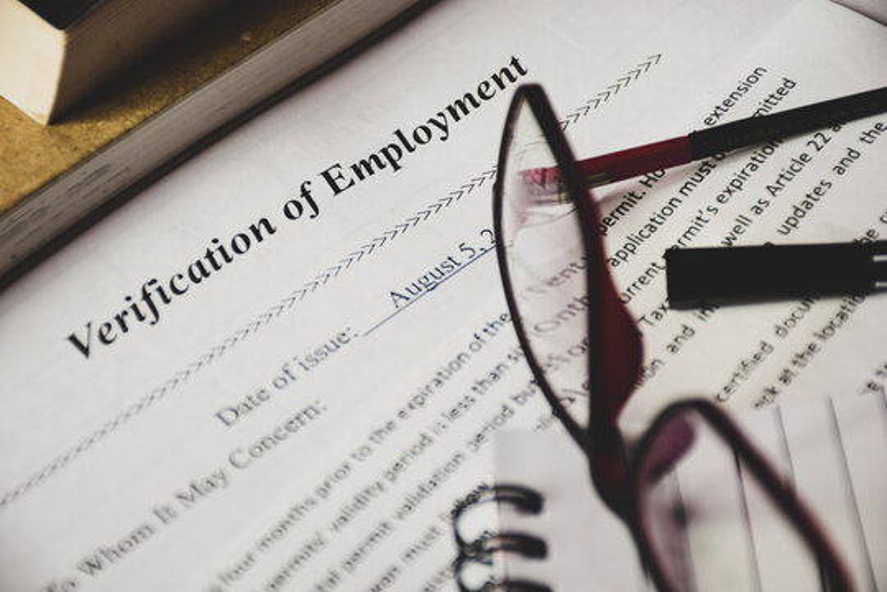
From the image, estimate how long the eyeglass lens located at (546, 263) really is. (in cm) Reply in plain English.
It's 4.9 cm long.
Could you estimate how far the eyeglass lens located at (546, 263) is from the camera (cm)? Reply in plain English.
18.0 cm.
